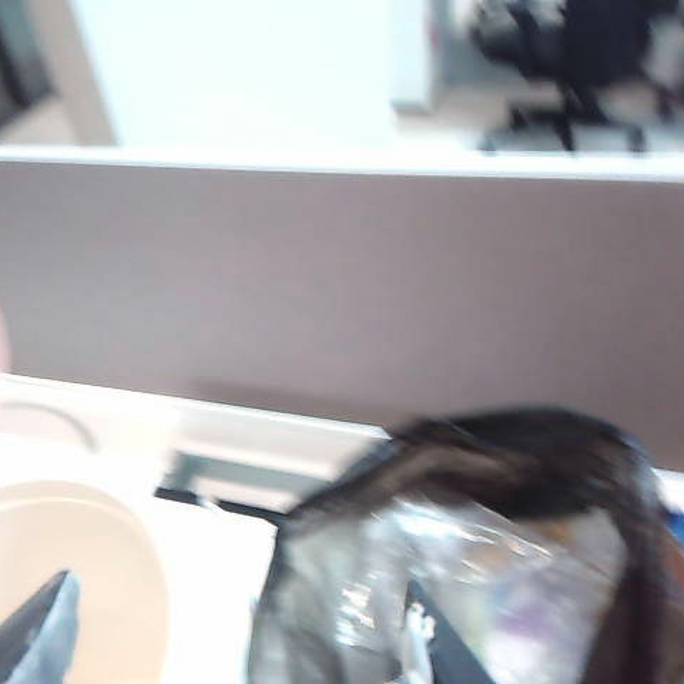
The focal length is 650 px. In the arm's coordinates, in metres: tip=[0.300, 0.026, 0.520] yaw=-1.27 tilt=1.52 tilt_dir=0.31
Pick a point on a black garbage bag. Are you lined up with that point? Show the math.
Black garbage bag: pixel (490, 557)
Spot straight below the gripper: below the image
Error right in the image ≈ 0.074 m
Error up in the image ≈ 0.156 m
Image right, in the arm's axes = (cos(yaw), sin(yaw)) = (cos(-1.27), sin(-1.27)) = (0.296, -0.955)
Image up, in the arm's axes = (-sin(yaw), cos(yaw)) = (0.955, 0.296)
Move = error right × image right + error up × image up = 0.074 × (0.296, -0.955) + 0.156 × (0.955, 0.296) = (0.171, -0.024) m
Target = tip + move = (0.300, 0.026) + (0.171, -0.024) = (0.471, 0.002) m
Length of the move = √(0.171² + (-0.024)²) = 0.173 m
Lined up (within 0.02 m)? 0.173 ≥ 0.02, so no
